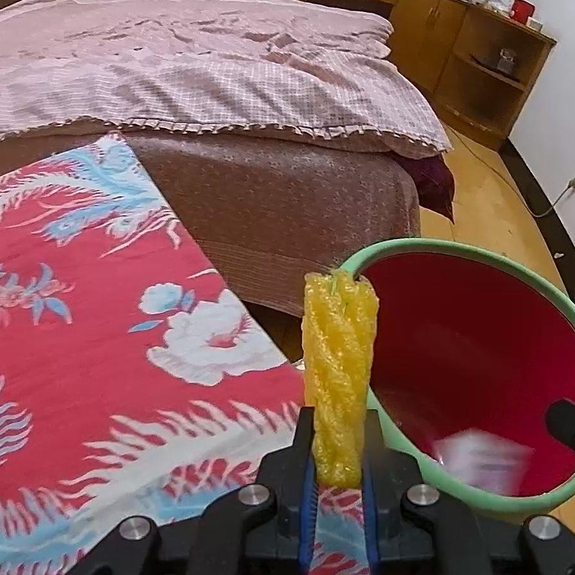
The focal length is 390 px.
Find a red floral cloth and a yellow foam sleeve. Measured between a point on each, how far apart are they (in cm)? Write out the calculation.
Red floral cloth: at (50, 381), depth: about 15.3 cm
Yellow foam sleeve: at (340, 373), depth: about 11.2 cm
Difference in the image plane: about 14.6 cm
Depth difference = 15.3 - 11.2 = 4.1 cm
Straight-line distance = sqrt(difference in the image plane^2 + depth difference^2) = sqrt(14.6^2 + 4.1^2) = 15.2 cm
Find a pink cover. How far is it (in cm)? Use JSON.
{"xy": [145, 64], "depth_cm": 54.5}
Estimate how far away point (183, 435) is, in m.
0.159
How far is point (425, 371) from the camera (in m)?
0.432
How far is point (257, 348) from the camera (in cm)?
19.7
